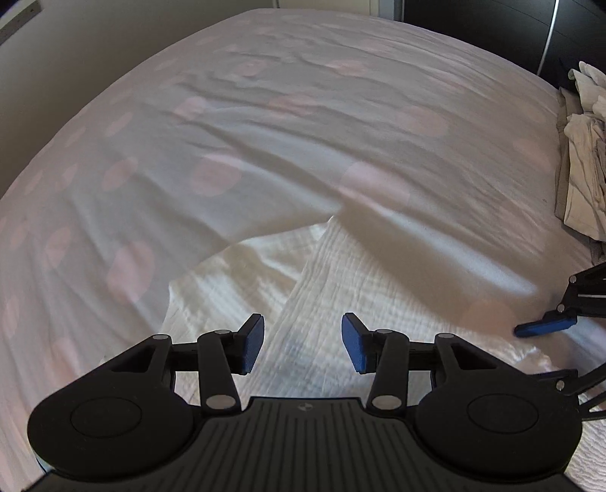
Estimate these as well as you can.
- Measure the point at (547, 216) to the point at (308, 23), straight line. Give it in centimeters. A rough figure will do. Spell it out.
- Sixty-nine centimetres.
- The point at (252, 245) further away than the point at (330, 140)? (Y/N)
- N.
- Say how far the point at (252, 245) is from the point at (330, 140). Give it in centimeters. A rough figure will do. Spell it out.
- Fifteen centimetres.
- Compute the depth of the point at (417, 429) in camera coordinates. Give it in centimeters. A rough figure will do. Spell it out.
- Five centimetres.
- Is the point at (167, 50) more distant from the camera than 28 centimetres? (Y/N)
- Y.
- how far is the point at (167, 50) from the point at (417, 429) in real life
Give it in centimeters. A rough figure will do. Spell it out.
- Ninety-eight centimetres.
